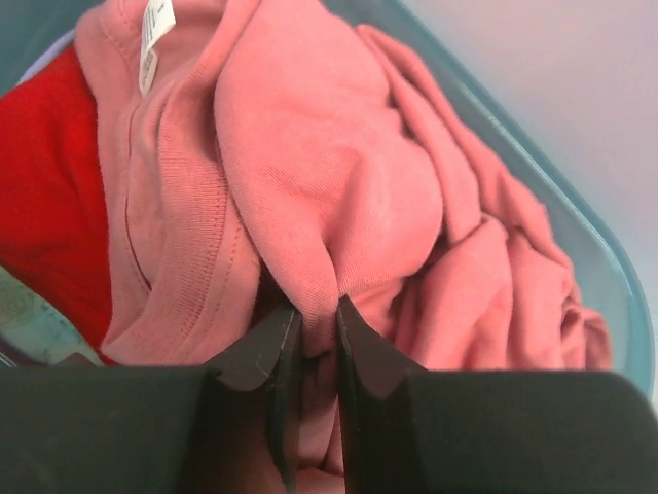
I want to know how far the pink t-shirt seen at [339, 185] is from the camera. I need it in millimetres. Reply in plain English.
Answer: 133 mm from the camera.
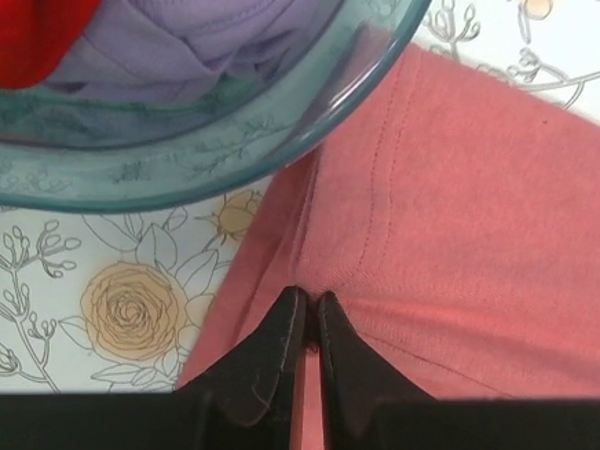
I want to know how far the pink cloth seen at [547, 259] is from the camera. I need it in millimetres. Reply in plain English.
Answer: 177 mm from the camera.
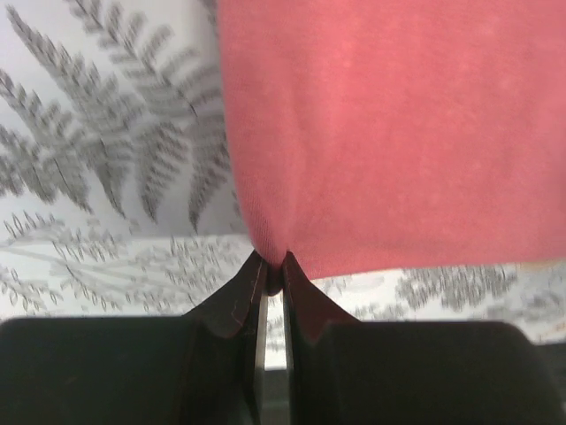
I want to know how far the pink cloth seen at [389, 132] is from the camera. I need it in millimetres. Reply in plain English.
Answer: 132 mm from the camera.
